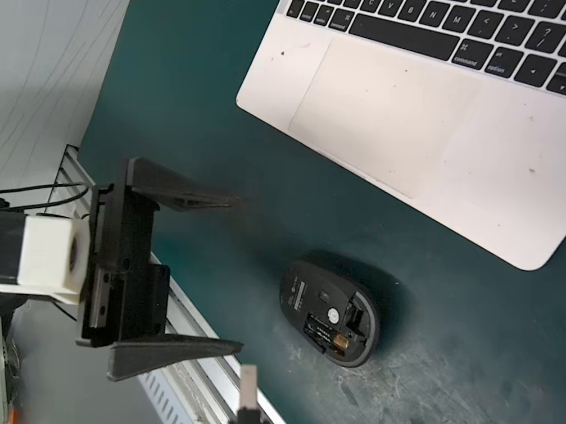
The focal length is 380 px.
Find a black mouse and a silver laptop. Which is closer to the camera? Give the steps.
Black mouse: at (327, 305), depth ≈ 28.6 cm
Silver laptop: at (477, 50), depth ≈ 25.8 cm
Depths: 25.8 < 28.6
Closer: silver laptop
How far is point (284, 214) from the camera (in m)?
0.350
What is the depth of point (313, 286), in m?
0.297
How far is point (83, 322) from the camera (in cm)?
22.5
